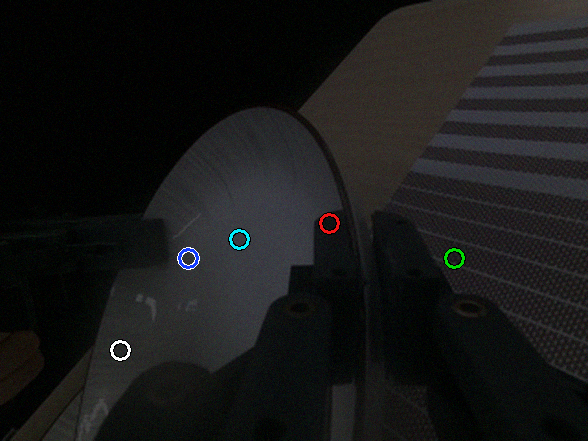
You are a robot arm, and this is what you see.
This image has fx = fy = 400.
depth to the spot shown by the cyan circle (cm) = 18.4
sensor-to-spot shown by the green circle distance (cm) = 18.6
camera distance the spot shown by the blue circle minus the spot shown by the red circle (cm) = 10.7
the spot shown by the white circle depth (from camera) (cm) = 20.5
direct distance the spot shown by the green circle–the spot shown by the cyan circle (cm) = 10.2
